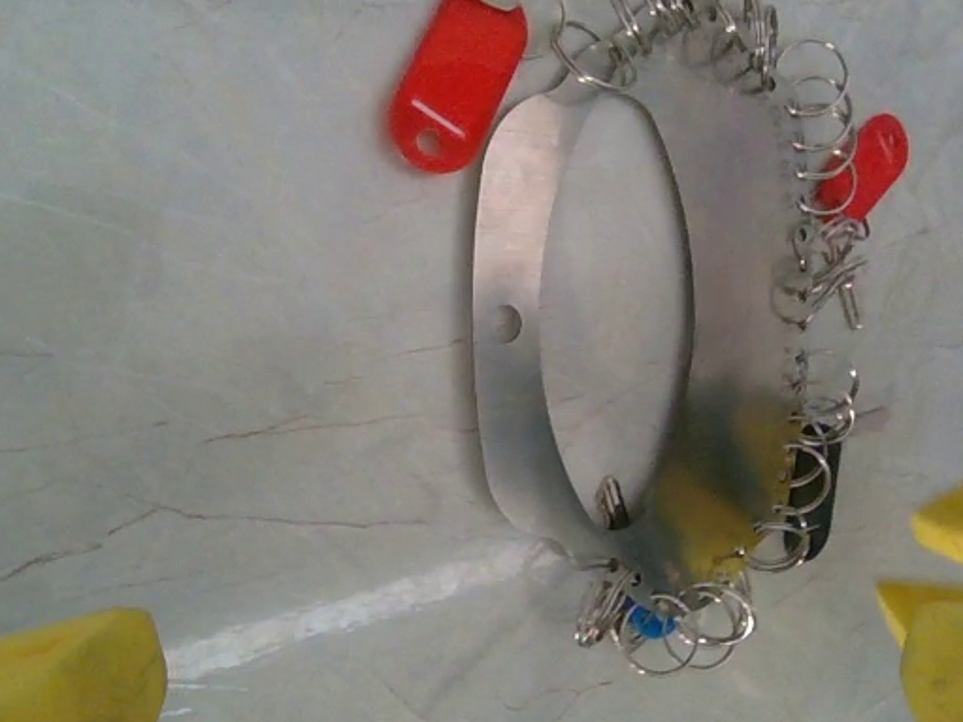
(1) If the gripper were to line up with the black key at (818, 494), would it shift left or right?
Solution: Right, I think.
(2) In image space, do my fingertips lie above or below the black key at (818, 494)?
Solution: The fingertips appear below the black key at (818, 494) in the picture.
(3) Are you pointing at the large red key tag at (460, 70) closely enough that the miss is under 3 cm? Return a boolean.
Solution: false
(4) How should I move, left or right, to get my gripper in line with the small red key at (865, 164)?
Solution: Hmm, right.
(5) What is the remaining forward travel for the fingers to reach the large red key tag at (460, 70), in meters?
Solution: 0.11 m or so.
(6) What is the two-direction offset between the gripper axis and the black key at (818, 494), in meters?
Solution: Move 0.10 m to the right and 0.08 m down.
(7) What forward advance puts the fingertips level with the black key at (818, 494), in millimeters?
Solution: 136 mm or so.
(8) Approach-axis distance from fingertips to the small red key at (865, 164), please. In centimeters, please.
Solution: Estimated 18 cm.
